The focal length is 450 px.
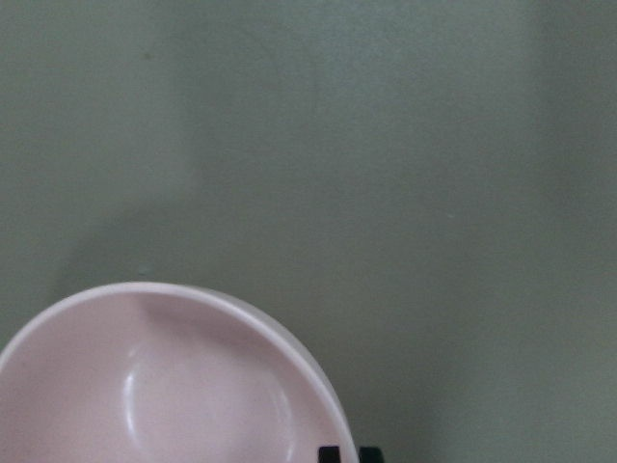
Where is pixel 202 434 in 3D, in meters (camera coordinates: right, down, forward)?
(-0.046, 0.089, 0.193)

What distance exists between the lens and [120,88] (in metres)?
0.20

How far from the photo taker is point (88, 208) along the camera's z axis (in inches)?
7.96

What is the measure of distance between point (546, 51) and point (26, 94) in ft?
0.74

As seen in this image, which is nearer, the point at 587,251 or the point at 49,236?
the point at 587,251

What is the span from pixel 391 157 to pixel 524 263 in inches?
2.80

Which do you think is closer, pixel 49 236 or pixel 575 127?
pixel 575 127

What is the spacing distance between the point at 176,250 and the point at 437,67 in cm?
13.7

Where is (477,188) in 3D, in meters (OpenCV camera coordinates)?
(0.070, -0.017, 0.186)

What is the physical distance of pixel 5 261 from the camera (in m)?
0.21

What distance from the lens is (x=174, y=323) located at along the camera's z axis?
18.5cm

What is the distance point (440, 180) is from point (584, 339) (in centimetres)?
8.9

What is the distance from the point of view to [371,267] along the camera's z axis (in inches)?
7.56

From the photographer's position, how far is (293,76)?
7.50 inches

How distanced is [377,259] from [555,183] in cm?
7.9

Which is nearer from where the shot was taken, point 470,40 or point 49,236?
point 470,40

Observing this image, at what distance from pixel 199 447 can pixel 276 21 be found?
0.19 m

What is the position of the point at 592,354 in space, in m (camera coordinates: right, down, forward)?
(0.118, 0.052, 0.186)

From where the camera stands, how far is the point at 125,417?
193 mm

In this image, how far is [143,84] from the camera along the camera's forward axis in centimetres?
19.7

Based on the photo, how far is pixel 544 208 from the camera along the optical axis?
0.18 meters
